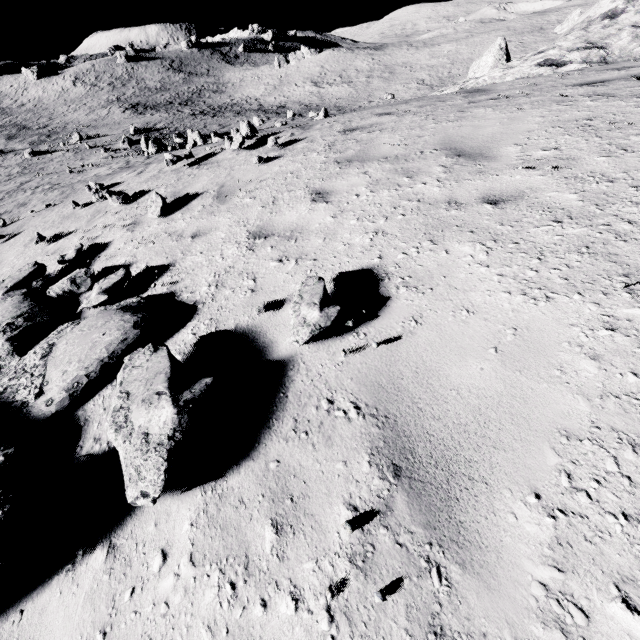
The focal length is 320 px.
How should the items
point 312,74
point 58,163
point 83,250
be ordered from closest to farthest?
point 83,250 → point 58,163 → point 312,74

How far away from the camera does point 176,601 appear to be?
168 cm

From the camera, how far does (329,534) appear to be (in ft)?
5.46

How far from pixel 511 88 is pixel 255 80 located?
83685 mm

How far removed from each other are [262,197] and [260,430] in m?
4.22

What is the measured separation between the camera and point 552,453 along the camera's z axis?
1.61 metres

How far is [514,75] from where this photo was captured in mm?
7691

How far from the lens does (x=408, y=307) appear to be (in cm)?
261

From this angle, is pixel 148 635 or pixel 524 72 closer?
pixel 148 635

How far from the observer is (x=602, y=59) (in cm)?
686

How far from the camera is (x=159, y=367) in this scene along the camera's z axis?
2.50 metres

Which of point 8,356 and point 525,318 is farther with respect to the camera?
point 8,356

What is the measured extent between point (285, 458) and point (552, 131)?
482 cm

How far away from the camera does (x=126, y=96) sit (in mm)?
67250

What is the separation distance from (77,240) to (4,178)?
3366cm

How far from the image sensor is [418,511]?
1.61m

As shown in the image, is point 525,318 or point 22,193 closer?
point 525,318

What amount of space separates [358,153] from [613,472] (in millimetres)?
5313

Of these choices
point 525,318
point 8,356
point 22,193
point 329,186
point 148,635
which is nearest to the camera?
point 148,635

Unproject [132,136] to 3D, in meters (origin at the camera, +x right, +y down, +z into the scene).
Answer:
(-23.90, -23.39, 40.78)

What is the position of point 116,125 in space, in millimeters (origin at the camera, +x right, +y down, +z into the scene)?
(-30962, -29593, 48688)

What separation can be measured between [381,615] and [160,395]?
179 cm

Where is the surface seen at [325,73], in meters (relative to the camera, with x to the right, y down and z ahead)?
(1.06, -47.71, 61.94)
